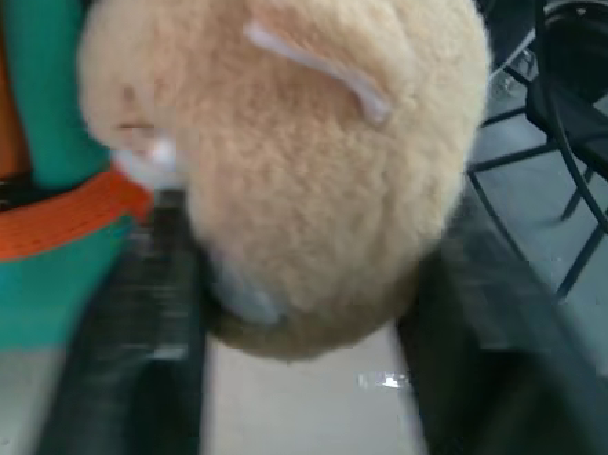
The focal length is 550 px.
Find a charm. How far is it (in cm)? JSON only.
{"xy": [284, 97], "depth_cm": 6.4}
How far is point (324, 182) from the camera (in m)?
0.06
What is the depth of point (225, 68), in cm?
6.6
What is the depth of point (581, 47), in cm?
32.8
